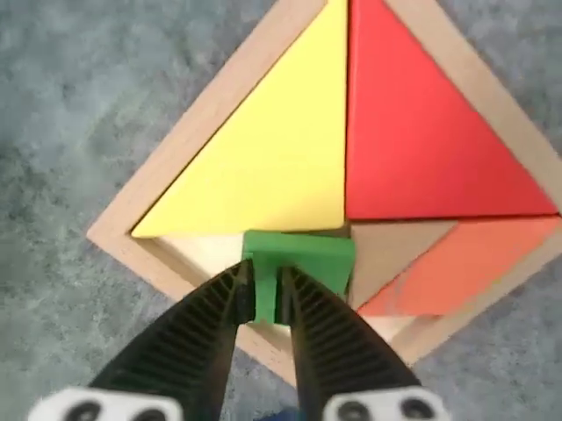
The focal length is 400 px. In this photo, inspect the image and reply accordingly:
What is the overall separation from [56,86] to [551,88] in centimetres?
15.3

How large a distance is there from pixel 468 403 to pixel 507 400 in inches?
0.68

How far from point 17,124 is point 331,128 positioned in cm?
9.8

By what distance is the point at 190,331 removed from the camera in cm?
9.4

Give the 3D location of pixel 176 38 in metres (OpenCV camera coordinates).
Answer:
(-0.029, -0.049, 0.118)

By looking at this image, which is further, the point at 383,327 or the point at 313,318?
the point at 383,327

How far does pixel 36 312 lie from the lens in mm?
152

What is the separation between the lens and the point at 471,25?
0.118m

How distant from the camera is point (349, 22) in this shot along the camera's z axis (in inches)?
4.34

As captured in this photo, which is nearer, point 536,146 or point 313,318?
point 313,318

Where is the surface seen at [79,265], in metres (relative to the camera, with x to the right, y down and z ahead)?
(-0.071, 0.022, 0.145)

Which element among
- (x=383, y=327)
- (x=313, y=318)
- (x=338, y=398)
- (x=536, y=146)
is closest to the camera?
(x=338, y=398)

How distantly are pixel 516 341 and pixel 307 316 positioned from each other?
0.108 metres

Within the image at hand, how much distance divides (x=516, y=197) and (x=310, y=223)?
6.6 cm

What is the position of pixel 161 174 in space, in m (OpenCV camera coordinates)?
(-0.035, -0.009, 0.122)

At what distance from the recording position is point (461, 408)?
0.171m

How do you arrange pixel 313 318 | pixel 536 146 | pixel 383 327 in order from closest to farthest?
pixel 313 318, pixel 536 146, pixel 383 327

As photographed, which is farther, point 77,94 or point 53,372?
point 53,372

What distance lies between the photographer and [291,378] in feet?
0.498

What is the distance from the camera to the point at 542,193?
0.418 feet

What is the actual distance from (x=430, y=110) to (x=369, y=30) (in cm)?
2.9

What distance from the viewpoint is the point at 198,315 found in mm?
100

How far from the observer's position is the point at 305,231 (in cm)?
13.0
